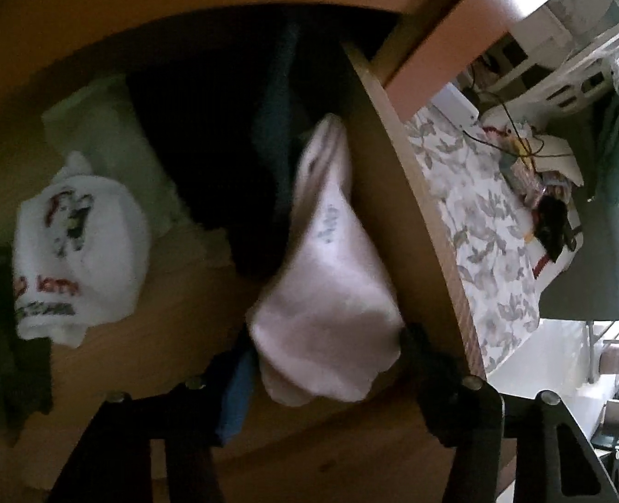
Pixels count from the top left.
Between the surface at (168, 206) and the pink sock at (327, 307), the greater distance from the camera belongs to the surface at (168, 206).
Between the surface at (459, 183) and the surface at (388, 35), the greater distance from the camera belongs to the surface at (459, 183).
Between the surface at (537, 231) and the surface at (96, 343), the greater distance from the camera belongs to the surface at (537, 231).
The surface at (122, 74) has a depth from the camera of 4.6 inches.
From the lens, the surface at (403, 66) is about 4.2 inches away.
